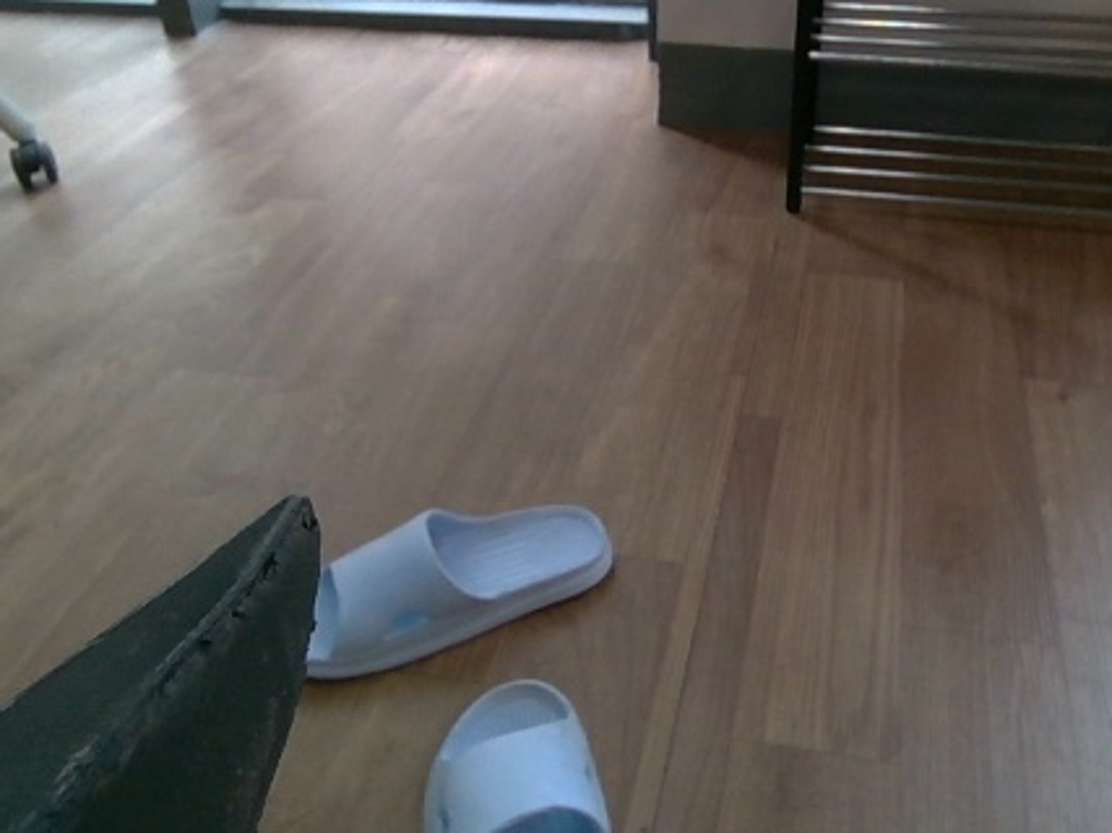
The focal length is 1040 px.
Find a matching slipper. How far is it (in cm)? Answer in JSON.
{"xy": [436, 584], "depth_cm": 71.1}
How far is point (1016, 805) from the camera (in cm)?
61.7
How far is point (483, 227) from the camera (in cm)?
120.0
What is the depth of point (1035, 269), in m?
1.131
